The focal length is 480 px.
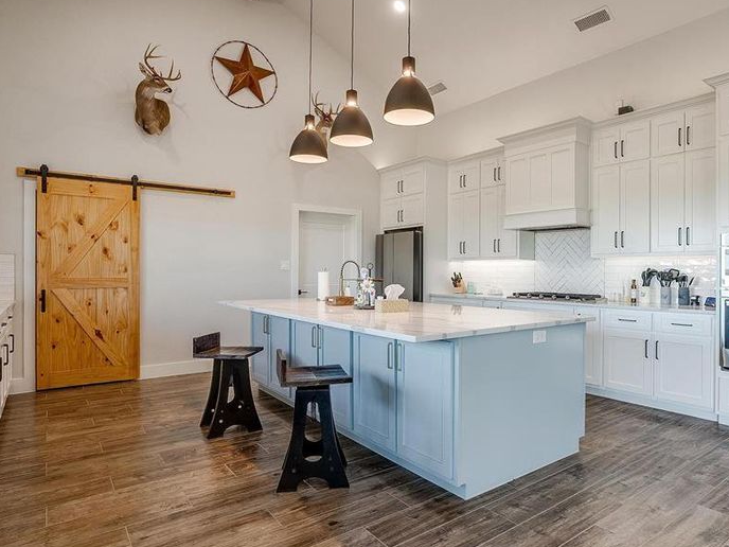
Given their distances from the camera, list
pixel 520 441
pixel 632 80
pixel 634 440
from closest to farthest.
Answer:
1. pixel 520 441
2. pixel 634 440
3. pixel 632 80

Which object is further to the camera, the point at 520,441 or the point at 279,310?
the point at 279,310

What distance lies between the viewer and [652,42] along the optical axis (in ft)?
15.2

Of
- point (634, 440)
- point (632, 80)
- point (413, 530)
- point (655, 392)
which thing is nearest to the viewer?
point (413, 530)

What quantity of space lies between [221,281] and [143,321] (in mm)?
966

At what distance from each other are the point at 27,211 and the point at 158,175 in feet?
4.19

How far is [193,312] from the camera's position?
587 centimetres

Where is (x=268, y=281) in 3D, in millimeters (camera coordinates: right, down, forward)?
(-1233, 109, 6351)

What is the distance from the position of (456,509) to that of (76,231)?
4.81 meters

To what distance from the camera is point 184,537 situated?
222cm

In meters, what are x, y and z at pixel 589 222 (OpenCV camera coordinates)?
(2.39, -0.55, 4.87)

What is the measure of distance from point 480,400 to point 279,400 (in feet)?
8.52

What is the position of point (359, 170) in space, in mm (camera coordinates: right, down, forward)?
(-52, -1528, 7126)

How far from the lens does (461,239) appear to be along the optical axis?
6.42 m

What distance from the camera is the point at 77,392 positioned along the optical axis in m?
5.03

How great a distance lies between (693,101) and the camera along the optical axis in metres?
3.94

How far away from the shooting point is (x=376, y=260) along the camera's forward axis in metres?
7.22

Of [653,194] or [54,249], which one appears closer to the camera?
[653,194]

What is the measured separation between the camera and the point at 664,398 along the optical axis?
153 inches

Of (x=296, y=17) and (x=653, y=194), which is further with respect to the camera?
(x=296, y=17)

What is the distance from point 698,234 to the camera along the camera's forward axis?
3961 millimetres

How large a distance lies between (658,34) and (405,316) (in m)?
4.06

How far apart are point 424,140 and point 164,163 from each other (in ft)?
12.7
